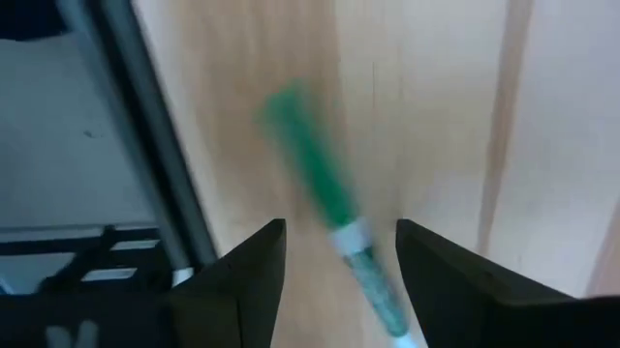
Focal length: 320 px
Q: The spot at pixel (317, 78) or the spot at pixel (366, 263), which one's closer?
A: The spot at pixel (317, 78)
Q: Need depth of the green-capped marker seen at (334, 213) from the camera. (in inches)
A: Roughly 4.2 inches
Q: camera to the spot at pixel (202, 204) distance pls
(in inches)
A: Roughly 4.4 inches
